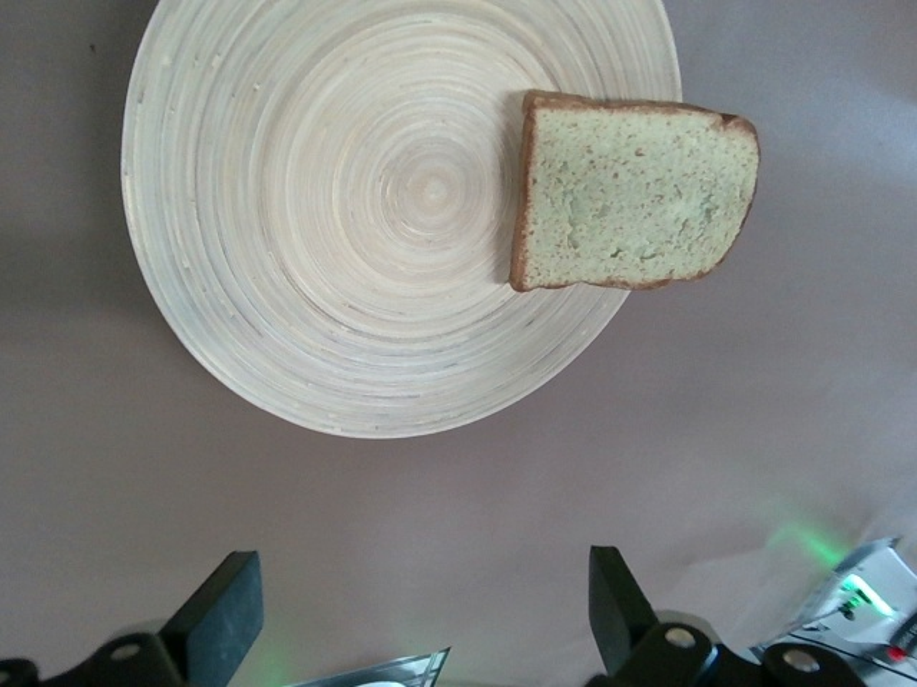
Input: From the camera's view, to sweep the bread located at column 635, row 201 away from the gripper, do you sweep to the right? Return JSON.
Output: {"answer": "yes"}
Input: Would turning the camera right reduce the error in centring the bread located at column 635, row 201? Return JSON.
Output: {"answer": "yes"}
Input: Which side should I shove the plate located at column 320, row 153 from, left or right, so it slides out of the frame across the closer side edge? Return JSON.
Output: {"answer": "right"}
